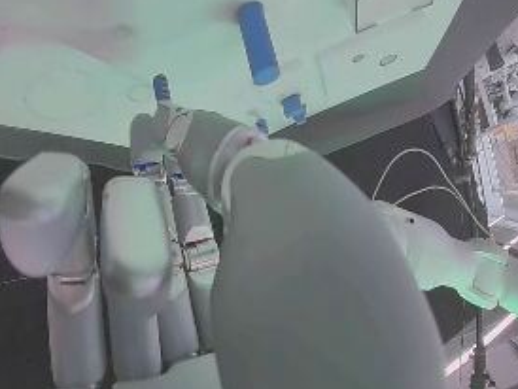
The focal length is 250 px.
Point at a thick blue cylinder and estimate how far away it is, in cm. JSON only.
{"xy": [254, 31], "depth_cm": 13.1}
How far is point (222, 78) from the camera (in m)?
0.22
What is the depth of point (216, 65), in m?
0.20
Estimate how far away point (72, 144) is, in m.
0.23
